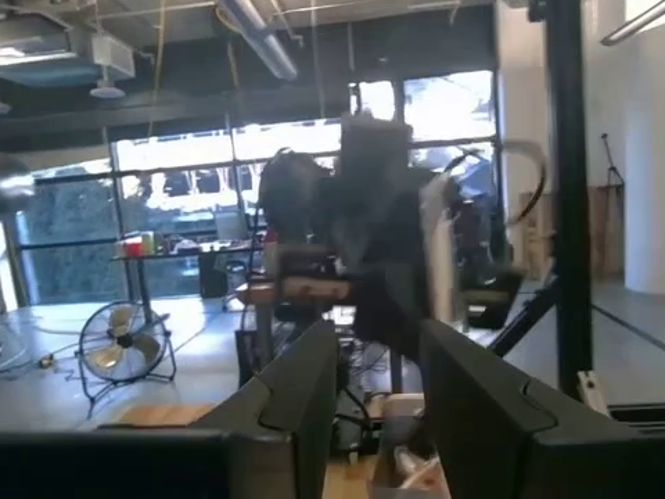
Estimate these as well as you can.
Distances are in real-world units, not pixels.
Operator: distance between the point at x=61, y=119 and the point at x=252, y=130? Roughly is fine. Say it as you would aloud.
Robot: seven feet
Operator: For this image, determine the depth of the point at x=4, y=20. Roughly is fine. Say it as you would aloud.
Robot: twelve feet
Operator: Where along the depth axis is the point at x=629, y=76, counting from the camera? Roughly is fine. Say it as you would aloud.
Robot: twelve feet
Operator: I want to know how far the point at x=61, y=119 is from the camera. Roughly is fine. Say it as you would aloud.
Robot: sixteen feet
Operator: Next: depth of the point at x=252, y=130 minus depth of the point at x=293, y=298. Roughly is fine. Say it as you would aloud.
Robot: fourteen feet
